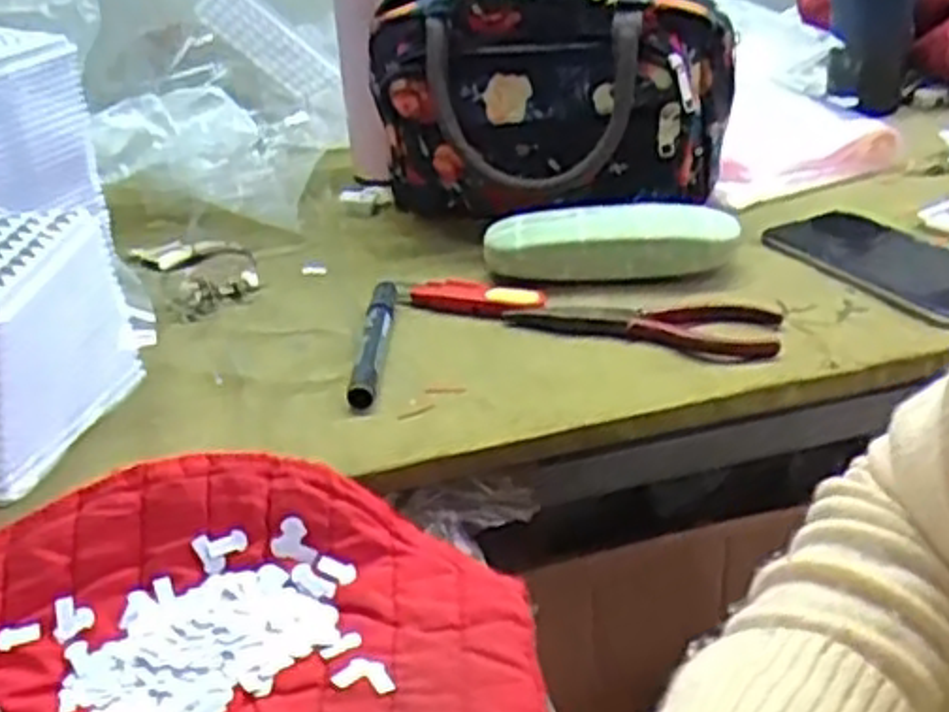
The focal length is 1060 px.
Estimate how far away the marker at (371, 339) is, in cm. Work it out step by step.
Edges: (388, 281), (357, 413)
True span parallel to the image plane ≈ 7.7 cm
Span in the image = √((388 - 357)² + (413 - 281)²) = 136 px
Depth = focal length · true span / span in the image = 1060 · 7.7 / 136 = 60.0 cm
